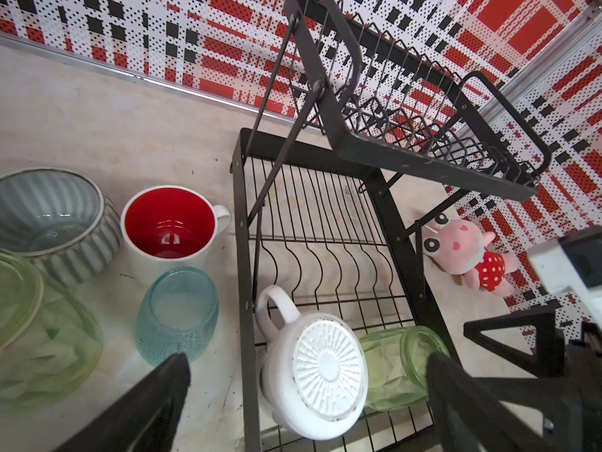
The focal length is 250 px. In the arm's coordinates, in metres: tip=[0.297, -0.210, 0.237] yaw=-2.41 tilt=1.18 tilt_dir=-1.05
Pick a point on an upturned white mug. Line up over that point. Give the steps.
Upturned white mug: at (316, 372)
Spot straight below the gripper: (206, 409)
Offset right in the picture ≈ 0.066 m
Offset up in the picture ≈ 0.019 m
Picture right, in the arm's axes = (cos(yaw), sin(yaw)) = (cos(-2.41), sin(-2.41)) = (-0.744, -0.668)
Picture up, in the arm's axes = (-sin(yaw), cos(yaw)) = (0.668, -0.744)
Move = offset right * picture right + offset up * picture up = 0.066 * (-0.744, -0.668) + 0.019 * (0.668, -0.744) = (-0.036, -0.058) m
Goal = tip + move = (0.297, -0.210) + (-0.036, -0.058) = (0.261, -0.268) m
Distance to move = sqrt((-0.036)^2 + (-0.058)^2) = 0.068 m
Already lined up (within 0.02 m)? 0.068 >= 0.02, so no
